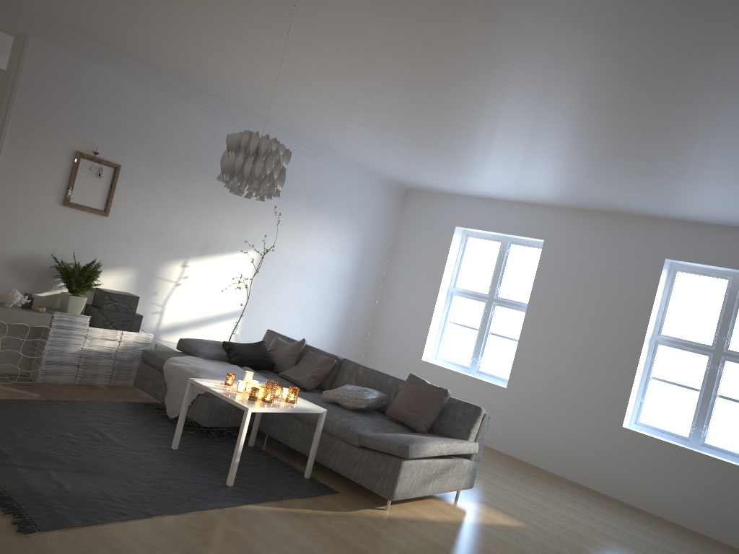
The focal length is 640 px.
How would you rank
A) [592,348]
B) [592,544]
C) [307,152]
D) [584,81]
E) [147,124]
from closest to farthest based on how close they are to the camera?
[584,81], [592,544], [147,124], [592,348], [307,152]

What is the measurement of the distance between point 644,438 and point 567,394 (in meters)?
0.85

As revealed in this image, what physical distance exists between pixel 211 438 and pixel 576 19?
3743mm

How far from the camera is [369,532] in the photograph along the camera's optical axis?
12.5 ft

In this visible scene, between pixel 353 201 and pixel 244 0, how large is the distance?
4376 millimetres

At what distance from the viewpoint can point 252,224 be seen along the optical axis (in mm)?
6789

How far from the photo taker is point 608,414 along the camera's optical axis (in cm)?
642

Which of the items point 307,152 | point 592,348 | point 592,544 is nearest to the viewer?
point 592,544

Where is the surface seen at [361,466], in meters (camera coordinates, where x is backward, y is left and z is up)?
(-4.36, 0.05, -1.22)

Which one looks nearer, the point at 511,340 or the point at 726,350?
the point at 726,350

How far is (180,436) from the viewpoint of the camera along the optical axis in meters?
4.71

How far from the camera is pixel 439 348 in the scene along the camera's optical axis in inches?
318

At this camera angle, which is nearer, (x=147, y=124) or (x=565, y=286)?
(x=147, y=124)

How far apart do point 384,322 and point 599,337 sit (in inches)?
112

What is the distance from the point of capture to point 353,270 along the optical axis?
8.09 m

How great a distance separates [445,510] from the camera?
181 inches

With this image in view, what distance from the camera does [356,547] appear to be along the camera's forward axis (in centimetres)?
356

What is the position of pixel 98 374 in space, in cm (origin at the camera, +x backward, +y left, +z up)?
(-555, 235, -75)

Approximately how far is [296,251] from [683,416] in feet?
14.3

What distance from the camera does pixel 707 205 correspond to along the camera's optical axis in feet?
17.7

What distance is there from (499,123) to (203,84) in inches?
106

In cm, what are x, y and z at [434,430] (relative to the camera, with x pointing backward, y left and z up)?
(-493, -50, -110)

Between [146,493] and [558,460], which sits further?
[558,460]
